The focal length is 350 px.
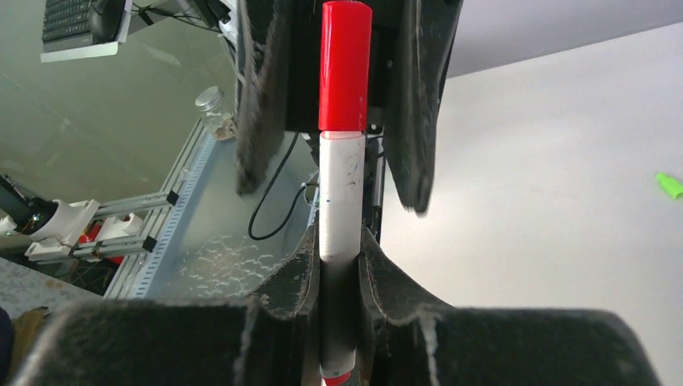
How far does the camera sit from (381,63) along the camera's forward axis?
0.515ft

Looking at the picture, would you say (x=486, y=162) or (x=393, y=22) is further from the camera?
(x=486, y=162)

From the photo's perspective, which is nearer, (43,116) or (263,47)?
(263,47)

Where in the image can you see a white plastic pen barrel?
(337, 185)

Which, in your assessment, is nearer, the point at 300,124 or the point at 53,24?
the point at 300,124

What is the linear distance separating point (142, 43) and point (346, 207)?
1.419 metres

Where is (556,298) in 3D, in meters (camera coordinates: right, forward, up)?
(0.247, 0.399, -0.123)

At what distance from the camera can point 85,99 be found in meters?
1.363

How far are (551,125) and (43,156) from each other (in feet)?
6.606

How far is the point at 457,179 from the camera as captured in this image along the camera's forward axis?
552 mm

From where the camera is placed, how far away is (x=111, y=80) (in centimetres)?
130.3

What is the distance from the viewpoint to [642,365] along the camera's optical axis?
0.102 ft

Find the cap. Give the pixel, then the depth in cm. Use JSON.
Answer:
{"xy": [345, 65], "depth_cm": 8.3}

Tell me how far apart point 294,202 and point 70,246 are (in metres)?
0.603

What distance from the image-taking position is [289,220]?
0.635 m

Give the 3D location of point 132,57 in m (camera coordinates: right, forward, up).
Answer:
(-0.765, 1.241, 0.491)

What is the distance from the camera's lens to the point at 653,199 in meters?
0.422

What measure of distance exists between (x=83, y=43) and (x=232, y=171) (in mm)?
368

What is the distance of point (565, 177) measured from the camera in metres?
0.483
